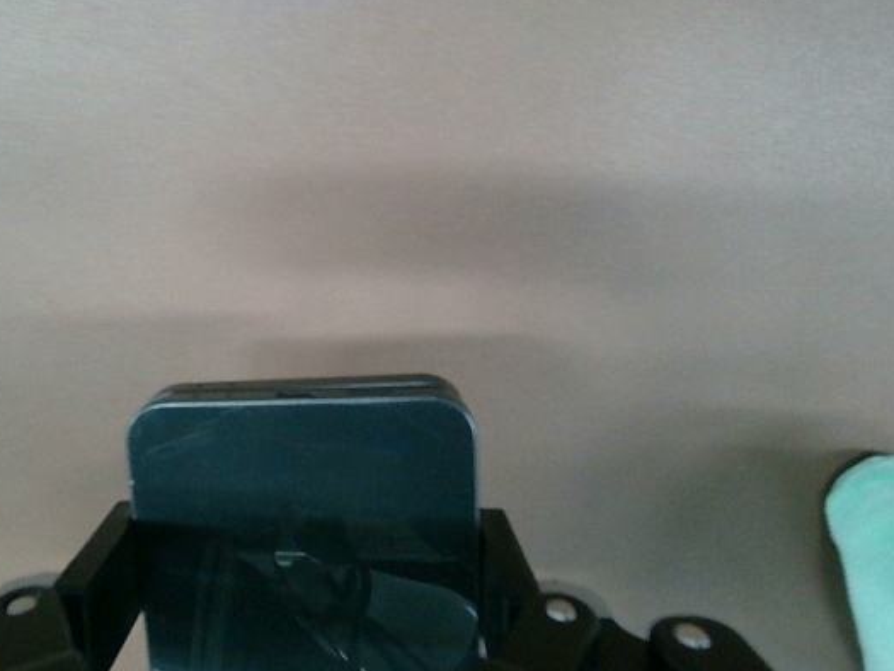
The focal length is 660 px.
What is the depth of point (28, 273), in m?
0.208
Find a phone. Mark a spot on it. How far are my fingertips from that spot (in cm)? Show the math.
Where the fingertips would meet: pixel (316, 532), depth: about 16.4 cm
Phone: pixel (305, 506), depth: about 13.8 cm
Ahead = object depth - fingertip depth = 13.8 - 16.4 = -2.6 cm
Right of the fingertips: about -0.1 cm
Down from the fingertips: about -1.5 cm
Distance = sqrt(ahead^2 + right^2 + down^2) = sqrt((-2.6)^2 + (-0.1)^2 + (-1.5)^2) = 3.0 cm
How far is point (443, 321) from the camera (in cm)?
21.6
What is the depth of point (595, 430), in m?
0.227
